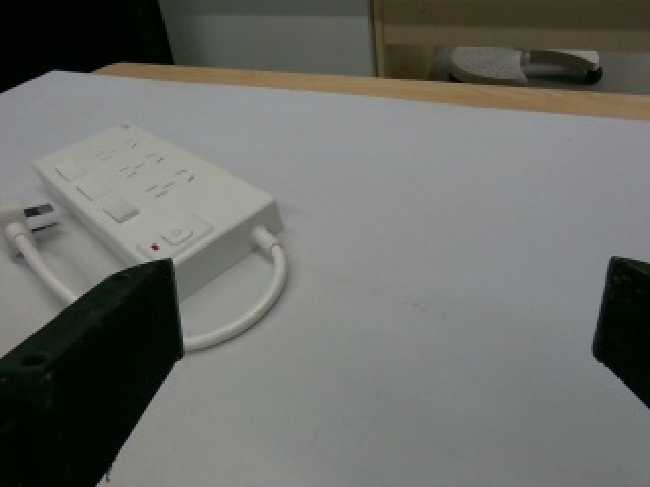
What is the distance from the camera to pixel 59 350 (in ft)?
0.21

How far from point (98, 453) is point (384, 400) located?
5.47 inches

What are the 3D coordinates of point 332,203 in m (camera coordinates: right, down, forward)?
(0.005, -0.027, 0.304)

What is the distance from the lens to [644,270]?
0.258 feet

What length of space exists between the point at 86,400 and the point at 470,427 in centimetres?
15.1

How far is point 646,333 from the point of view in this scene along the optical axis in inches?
3.06

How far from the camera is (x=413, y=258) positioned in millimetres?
251

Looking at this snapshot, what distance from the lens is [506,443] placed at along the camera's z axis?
166 millimetres

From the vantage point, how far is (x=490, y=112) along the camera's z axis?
14.64 inches

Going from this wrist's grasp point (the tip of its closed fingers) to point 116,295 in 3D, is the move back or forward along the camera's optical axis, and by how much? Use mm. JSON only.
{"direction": "back", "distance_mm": 34}

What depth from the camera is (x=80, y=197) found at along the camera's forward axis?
31.1 cm

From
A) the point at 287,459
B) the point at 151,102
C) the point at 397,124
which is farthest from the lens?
the point at 151,102

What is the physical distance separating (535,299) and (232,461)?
159mm

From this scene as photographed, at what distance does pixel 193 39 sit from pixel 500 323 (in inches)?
70.03

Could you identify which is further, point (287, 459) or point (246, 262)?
point (246, 262)

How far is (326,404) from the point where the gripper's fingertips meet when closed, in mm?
102

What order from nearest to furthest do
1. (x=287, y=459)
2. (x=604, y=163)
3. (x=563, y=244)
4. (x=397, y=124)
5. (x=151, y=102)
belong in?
1. (x=287, y=459)
2. (x=563, y=244)
3. (x=604, y=163)
4. (x=397, y=124)
5. (x=151, y=102)

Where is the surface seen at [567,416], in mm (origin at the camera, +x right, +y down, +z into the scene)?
(96, 69, 170)

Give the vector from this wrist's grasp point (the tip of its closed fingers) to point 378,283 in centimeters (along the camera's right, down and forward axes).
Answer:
(1.5, 1.5, 12.9)

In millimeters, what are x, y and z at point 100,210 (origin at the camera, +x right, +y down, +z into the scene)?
(-146, -22, 295)

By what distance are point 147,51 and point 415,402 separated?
4.793ft

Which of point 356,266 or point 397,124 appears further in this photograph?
point 397,124

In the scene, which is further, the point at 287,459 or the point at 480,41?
the point at 480,41

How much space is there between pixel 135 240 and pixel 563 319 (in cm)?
23.4

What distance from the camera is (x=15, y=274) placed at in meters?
0.29

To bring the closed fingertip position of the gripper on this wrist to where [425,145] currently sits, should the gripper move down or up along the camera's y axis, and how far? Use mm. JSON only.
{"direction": "up", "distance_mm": 84}

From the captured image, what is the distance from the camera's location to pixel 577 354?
18.9 centimetres
